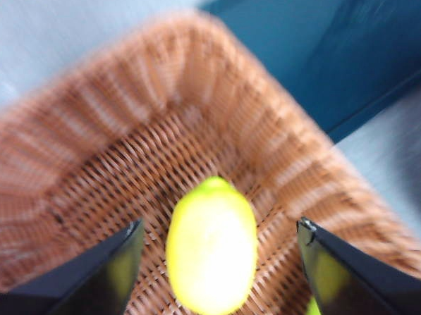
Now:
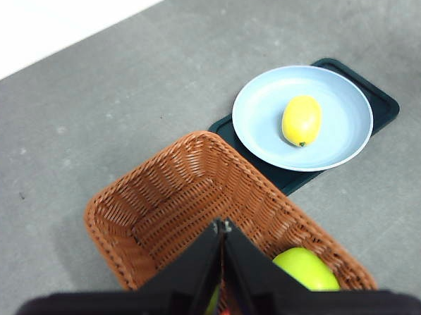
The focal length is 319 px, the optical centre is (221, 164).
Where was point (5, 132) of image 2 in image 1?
out of view
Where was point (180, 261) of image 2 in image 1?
on the gripper
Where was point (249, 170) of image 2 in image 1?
[280, 114]
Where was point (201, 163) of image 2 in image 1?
[183, 83]
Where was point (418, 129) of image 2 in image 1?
out of view
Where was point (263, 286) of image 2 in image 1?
on the gripper
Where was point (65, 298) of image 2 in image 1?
on the gripper
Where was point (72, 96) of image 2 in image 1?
out of view
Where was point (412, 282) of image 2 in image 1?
out of view
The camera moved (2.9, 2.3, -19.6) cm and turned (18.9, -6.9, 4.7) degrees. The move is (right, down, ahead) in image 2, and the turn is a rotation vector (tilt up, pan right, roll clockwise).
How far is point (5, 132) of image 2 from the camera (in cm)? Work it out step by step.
In image 1: out of view, so can't triangulate
Depth ≈ 54.4 cm
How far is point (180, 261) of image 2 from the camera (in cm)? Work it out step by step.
In image 1: it moves with the camera, so can't triangulate
Depth ≈ 9.4 cm
